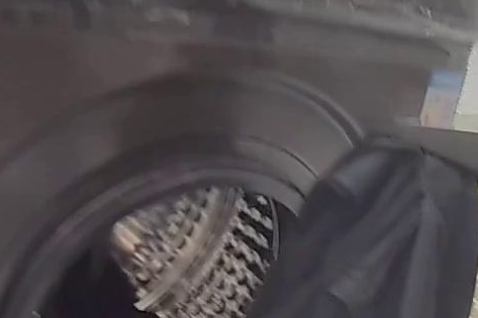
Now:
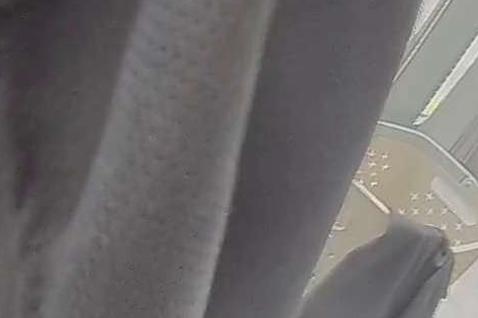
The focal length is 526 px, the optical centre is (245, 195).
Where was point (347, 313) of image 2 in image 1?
out of view
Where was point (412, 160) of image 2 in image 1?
out of view
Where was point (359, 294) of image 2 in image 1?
out of view
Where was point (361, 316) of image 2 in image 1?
out of view
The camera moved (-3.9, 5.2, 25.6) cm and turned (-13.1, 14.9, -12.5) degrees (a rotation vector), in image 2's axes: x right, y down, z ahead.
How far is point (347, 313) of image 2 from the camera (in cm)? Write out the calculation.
Match in image 1: out of view, so can't triangulate
Estimated depth ≈ 61.5 cm
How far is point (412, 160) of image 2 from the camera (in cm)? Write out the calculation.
Match in image 1: out of view, so can't triangulate
Estimated depth ≈ 94.5 cm
